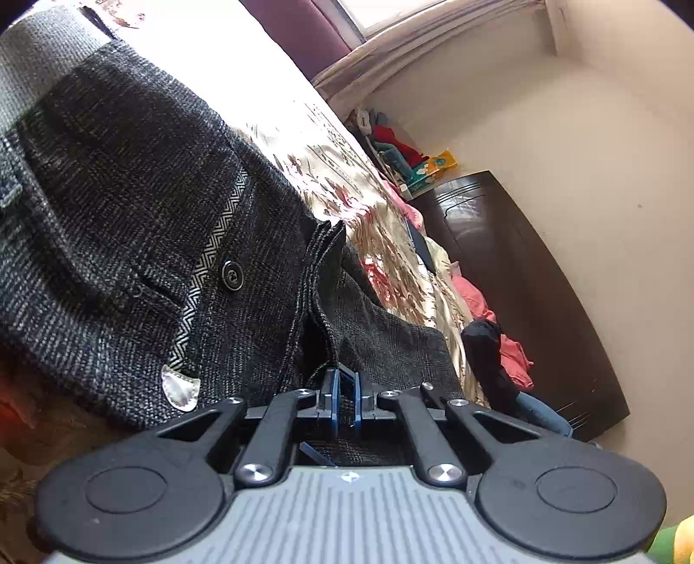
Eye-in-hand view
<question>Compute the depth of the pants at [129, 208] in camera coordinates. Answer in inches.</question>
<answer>3.8</answer>
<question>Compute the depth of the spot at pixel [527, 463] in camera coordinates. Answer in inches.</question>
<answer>2.3</answer>
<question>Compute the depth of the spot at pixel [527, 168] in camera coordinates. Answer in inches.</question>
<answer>64.8</answer>
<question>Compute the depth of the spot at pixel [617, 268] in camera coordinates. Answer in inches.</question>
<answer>48.5</answer>
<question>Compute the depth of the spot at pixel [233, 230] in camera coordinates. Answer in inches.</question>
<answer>6.0</answer>
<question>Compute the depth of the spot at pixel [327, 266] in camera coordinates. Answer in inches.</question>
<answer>9.1</answer>
